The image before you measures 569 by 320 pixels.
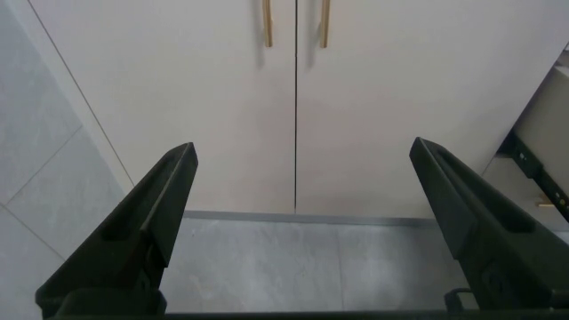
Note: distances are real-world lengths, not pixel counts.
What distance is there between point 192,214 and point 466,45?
0.829 meters

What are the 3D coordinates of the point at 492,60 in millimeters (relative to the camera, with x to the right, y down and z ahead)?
(344, -173, 473)

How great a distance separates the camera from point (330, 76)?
20.21 inches

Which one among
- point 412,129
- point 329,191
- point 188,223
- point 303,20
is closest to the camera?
point 303,20

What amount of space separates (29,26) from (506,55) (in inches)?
30.76

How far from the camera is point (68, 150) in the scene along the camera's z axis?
0.580 meters

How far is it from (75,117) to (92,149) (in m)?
0.083

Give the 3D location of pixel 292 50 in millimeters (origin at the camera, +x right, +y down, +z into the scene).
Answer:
(14, -191, 483)

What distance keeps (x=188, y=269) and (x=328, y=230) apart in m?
0.429

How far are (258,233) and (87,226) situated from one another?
1.489 feet

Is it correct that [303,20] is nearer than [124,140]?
Yes

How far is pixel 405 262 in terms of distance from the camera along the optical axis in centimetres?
83.1

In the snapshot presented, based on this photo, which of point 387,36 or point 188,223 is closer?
point 387,36

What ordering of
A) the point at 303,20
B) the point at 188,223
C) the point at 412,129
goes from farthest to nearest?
the point at 188,223, the point at 412,129, the point at 303,20

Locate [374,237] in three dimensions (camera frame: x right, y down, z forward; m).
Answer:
(0.277, 0.222, 0.886)

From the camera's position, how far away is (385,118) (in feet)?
1.870

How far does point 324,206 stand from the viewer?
783 millimetres

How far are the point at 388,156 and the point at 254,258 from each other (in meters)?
0.482

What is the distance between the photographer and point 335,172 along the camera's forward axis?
686 mm

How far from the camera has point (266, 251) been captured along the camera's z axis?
2.853ft

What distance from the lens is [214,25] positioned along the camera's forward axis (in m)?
0.459

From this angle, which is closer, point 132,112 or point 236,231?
point 132,112

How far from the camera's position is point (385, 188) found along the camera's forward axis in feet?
2.352
